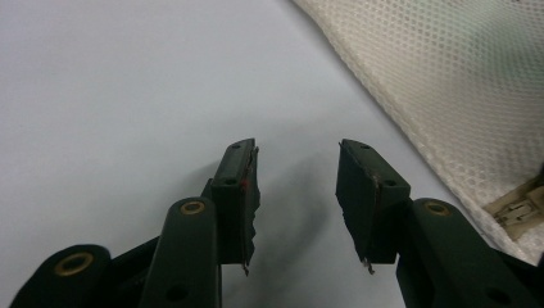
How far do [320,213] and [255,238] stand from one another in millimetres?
29

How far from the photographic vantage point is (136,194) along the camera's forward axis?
0.117 m

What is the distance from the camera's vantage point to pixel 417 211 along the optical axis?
65 mm

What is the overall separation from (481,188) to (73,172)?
18.5 cm

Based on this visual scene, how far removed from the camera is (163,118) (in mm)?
134

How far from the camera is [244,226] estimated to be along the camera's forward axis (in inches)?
2.97

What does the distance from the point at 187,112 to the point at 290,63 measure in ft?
0.205

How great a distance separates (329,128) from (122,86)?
0.106 m

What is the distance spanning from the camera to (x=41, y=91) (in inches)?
5.35

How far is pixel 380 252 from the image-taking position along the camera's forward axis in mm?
74

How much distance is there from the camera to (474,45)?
0.166 m

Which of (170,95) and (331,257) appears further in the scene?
(170,95)

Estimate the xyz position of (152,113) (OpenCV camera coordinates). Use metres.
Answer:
(-0.058, -0.020, 0.135)

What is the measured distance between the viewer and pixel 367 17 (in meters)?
0.165

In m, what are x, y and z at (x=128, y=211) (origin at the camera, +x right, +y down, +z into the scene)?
(-0.059, 0.023, 0.114)

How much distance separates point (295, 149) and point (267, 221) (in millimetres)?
36

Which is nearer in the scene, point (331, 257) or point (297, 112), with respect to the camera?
point (331, 257)

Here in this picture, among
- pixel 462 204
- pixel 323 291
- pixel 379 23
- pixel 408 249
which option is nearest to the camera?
pixel 408 249

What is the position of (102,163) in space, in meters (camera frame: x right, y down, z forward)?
(-0.075, 0.004, 0.122)

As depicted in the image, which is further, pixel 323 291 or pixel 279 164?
pixel 279 164

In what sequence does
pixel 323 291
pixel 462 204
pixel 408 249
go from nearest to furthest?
pixel 408 249, pixel 323 291, pixel 462 204

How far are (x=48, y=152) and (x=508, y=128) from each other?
0.225 metres

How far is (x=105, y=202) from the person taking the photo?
115 millimetres
